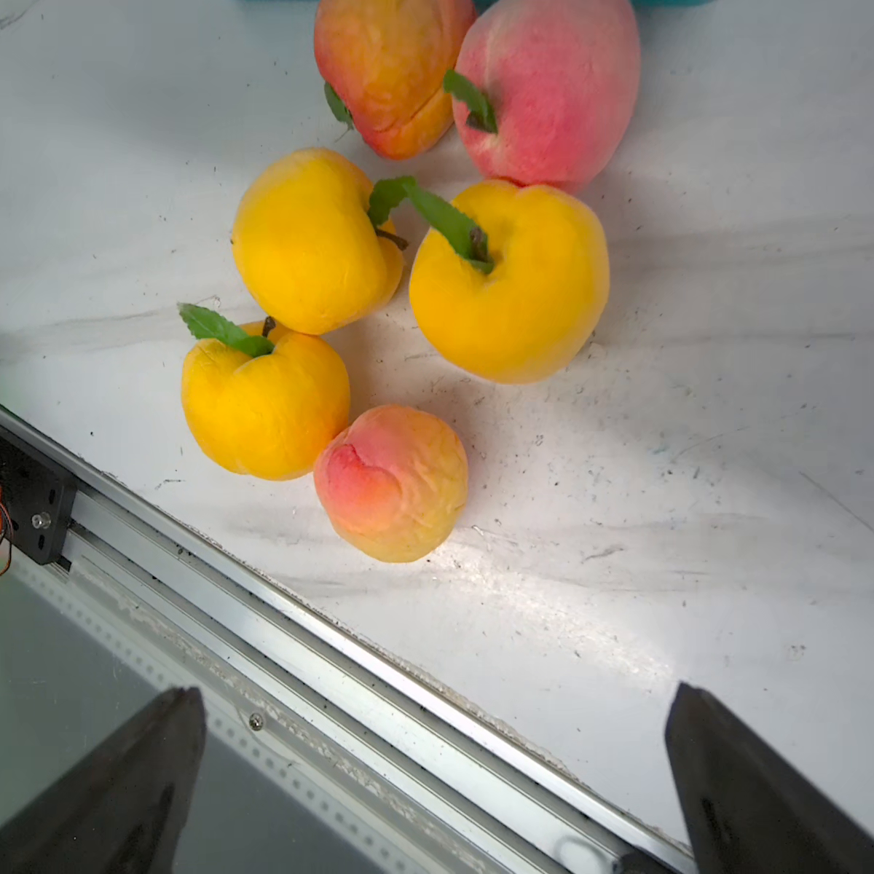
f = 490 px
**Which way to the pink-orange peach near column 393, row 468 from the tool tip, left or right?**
Left.

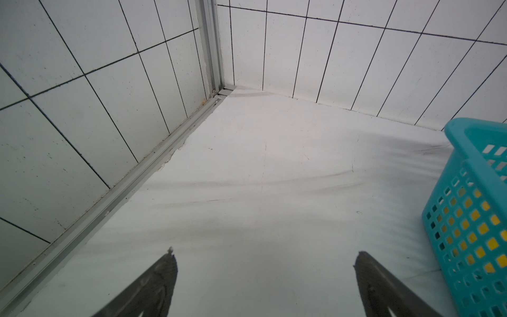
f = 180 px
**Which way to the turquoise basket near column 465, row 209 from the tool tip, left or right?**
Right.

